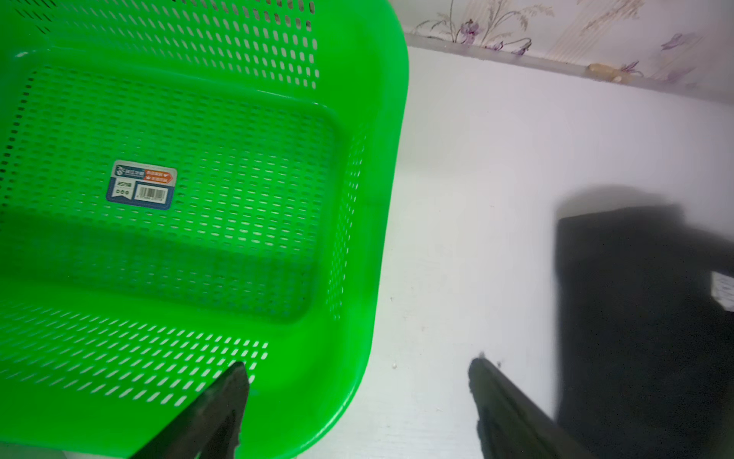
The distance from the camera to the surface at 429,246 is 23.5 centimeters.
The camera is separated from the surface at 156,351 by 16.9 centimeters.
From the lens, the surface at 589,134 is about 25.5 centimeters away.
